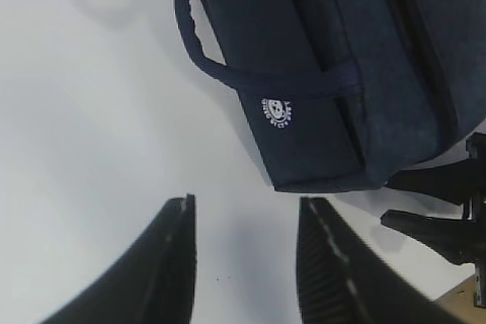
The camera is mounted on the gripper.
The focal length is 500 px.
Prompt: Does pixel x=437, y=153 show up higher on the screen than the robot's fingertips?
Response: Yes.

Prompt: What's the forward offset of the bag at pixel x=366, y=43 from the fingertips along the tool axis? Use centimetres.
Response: About 17.9 cm along the axis.

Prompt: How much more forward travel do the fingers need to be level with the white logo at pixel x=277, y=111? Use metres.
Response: Approximately 0.221 m.

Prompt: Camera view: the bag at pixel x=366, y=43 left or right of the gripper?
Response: Right!

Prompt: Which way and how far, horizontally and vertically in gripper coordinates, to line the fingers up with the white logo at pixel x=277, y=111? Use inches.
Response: Shift 0.9 in to the right and 2.1 in down.

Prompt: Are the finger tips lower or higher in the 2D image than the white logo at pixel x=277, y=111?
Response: In the 2D image, the finger tips appear lower than the white logo at pixel x=277, y=111.

